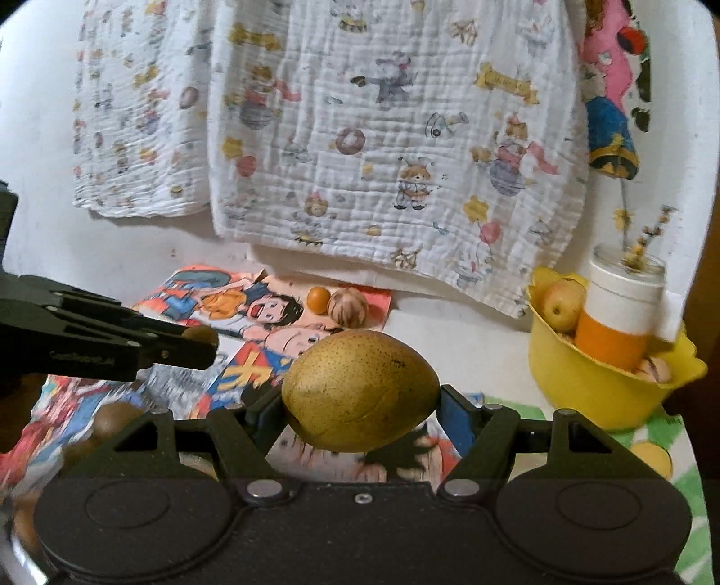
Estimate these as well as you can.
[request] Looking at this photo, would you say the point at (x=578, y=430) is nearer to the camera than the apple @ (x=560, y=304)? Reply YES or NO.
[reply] YES.
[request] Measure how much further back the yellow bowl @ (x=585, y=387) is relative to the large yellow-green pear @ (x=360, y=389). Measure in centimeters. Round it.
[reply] Just about 13 centimeters.
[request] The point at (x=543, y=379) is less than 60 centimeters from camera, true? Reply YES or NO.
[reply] YES.
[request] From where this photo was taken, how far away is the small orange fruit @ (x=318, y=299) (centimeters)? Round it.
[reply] The small orange fruit @ (x=318, y=299) sits about 44 centimeters away.
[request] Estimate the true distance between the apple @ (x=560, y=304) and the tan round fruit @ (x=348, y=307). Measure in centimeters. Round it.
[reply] It's about 24 centimeters.
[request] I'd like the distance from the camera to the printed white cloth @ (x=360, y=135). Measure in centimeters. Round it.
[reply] The depth is 35 centimeters.
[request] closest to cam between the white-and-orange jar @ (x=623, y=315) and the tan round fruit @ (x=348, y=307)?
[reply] The white-and-orange jar is the nearer one.
